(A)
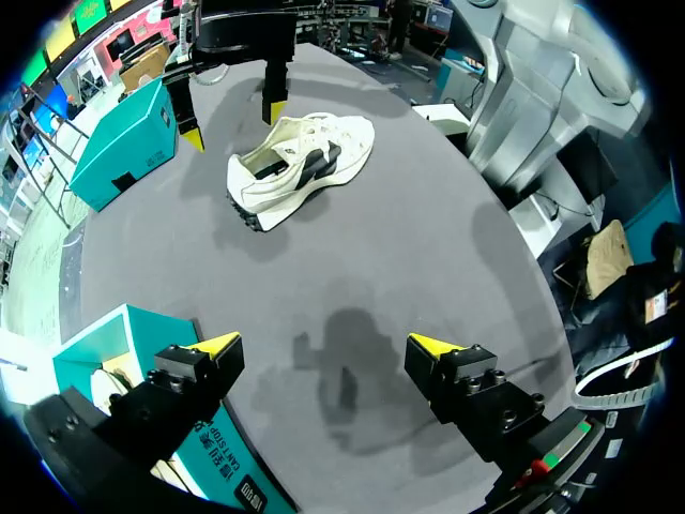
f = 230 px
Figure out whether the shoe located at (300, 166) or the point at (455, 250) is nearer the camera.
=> The shoe located at (300, 166)
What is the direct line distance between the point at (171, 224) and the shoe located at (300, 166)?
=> 27.1 centimeters
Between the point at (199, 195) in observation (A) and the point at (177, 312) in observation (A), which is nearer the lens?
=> The point at (177, 312) in observation (A)
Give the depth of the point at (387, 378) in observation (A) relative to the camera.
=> 26.8 centimeters
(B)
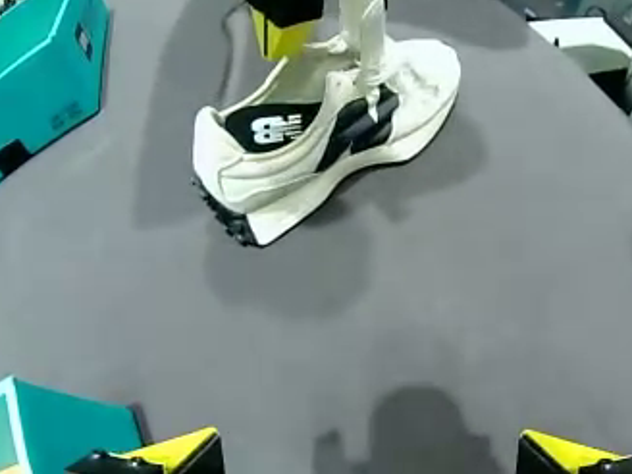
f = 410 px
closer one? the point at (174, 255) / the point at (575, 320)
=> The point at (575, 320)
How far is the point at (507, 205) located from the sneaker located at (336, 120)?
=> 17.4 centimeters
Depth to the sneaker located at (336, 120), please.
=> 30.6 centimeters
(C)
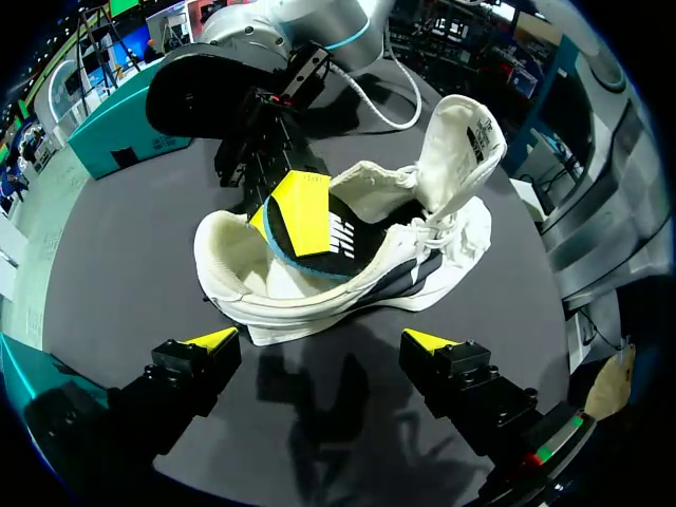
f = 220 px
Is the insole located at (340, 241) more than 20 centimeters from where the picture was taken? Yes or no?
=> No
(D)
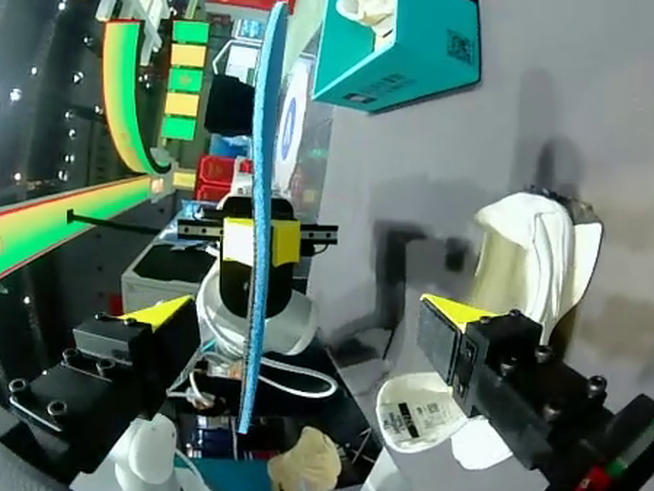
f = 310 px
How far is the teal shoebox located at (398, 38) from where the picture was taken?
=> 28.1 centimeters
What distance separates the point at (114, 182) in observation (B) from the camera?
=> 42.4 centimeters
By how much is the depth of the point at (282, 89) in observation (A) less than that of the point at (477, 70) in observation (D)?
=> 12.1 centimeters
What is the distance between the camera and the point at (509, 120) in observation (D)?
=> 29.5 centimeters
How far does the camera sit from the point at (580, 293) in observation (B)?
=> 29.4 centimeters
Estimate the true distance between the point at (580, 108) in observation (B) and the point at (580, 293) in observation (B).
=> 24.6 centimeters
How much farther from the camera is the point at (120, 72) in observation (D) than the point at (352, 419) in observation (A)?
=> 492.9 centimeters
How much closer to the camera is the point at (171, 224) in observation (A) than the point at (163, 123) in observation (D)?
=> 609.9 centimeters
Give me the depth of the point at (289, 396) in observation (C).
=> 16.5 centimeters
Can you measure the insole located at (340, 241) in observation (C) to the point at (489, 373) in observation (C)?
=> 9.9 centimeters
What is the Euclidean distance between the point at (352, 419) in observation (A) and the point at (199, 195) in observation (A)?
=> 45.2 centimeters
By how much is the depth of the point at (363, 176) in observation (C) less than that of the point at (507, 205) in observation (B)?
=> 20.4 centimeters
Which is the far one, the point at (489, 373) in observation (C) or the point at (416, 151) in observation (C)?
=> The point at (416, 151) in observation (C)
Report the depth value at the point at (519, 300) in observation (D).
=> 20.6 centimeters
